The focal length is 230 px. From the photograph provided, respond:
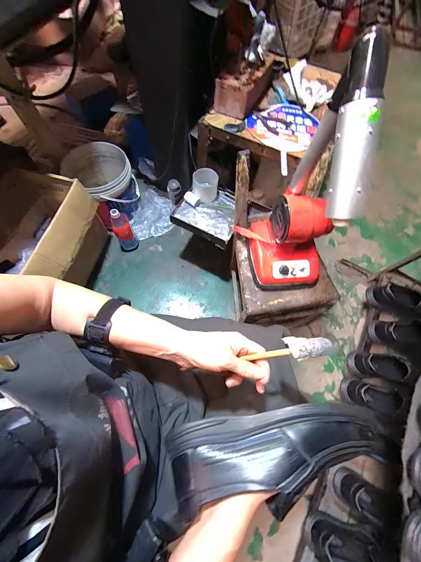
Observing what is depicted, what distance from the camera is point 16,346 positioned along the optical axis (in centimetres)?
22.0

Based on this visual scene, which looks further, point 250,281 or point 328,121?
point 250,281

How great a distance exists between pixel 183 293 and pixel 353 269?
29.64 inches

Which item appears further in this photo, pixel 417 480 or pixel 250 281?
pixel 250 281

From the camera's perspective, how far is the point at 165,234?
1026 mm

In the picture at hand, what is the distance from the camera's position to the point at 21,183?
2.392 ft

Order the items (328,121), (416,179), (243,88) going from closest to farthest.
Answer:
(328,121), (243,88), (416,179)

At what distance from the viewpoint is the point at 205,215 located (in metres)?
0.793

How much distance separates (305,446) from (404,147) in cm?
169.3

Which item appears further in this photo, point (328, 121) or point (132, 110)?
point (132, 110)

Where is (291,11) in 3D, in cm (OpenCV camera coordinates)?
(45.9, -153.5, 126.2)

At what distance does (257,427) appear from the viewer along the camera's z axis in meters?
0.283

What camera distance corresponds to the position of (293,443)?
27.1 cm

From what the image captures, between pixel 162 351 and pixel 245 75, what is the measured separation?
767 millimetres

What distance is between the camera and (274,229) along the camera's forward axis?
2.055ft

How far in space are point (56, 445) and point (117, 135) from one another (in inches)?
52.59

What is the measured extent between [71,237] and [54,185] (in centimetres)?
20.4

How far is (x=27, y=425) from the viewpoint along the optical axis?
0.162 m

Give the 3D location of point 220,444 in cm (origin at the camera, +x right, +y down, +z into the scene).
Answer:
(1.1, 19.4, 27.5)

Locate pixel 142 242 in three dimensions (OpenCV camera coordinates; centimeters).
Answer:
(-30.6, -17.1, 100.7)

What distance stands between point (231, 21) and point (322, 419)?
88.0cm

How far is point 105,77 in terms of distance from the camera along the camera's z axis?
3.800 ft

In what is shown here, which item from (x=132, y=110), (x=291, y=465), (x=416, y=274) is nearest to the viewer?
(x=291, y=465)
